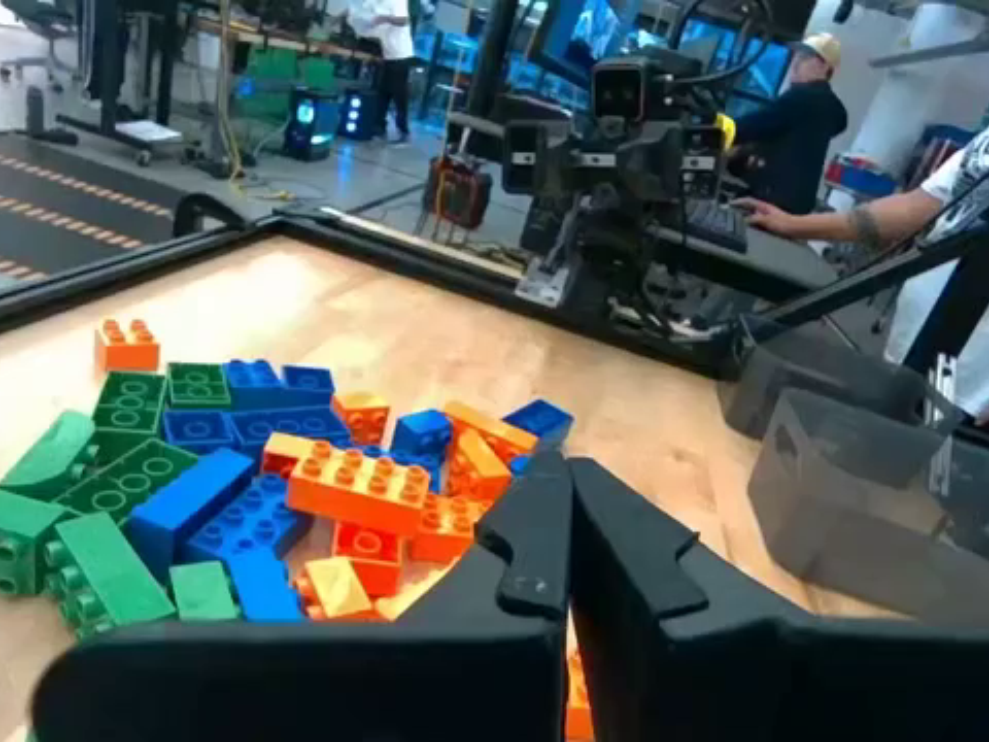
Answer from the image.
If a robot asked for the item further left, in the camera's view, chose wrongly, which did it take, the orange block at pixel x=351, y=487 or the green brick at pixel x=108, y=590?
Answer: the orange block
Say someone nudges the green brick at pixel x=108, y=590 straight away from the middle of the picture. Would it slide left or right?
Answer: left
